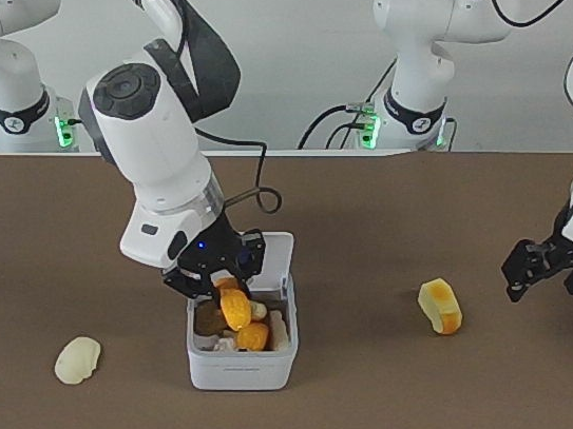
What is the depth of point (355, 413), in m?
0.939
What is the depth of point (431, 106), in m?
1.286
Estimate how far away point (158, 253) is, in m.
0.687
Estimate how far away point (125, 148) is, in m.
0.624
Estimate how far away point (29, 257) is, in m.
1.090
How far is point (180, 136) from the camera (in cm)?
63.6
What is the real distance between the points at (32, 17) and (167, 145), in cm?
67.1
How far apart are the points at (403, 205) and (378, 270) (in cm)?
16.0
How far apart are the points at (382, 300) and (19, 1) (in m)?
0.788
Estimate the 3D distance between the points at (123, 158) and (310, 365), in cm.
48.2
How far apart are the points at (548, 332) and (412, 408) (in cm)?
27.0
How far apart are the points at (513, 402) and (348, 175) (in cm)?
50.0
